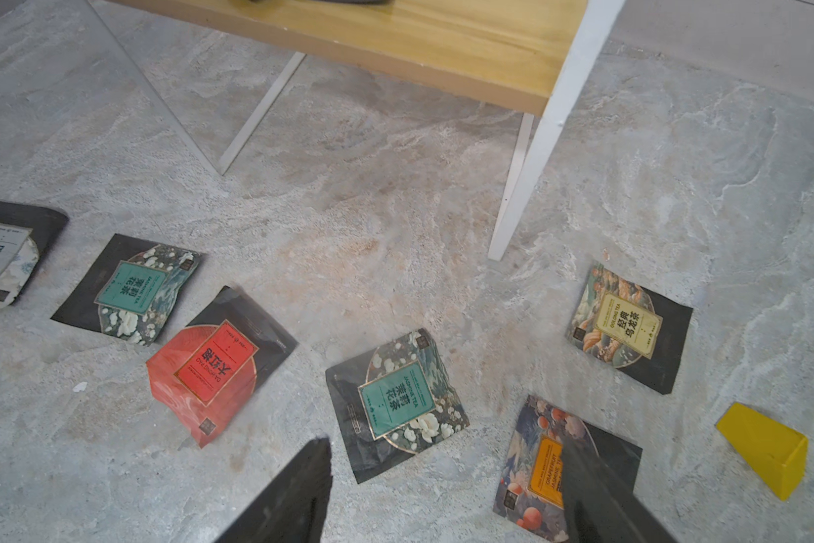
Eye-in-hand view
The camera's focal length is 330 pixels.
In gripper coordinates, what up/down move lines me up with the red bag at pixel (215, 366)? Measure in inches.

down by 3.8 inches

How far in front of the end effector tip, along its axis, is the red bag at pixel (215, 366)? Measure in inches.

5.4 inches

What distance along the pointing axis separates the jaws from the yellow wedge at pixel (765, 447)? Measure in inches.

3.8 inches

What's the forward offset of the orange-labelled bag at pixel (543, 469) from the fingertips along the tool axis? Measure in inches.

3.6 inches

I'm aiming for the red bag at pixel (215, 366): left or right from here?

left

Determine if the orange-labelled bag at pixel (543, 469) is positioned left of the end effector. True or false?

false

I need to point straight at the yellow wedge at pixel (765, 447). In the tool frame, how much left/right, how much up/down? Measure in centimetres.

right by 22.7 centimetres, down by 12.6 centimetres

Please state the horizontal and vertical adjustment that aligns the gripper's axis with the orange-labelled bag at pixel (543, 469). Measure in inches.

right by 2.8 inches, down by 5.6 inches

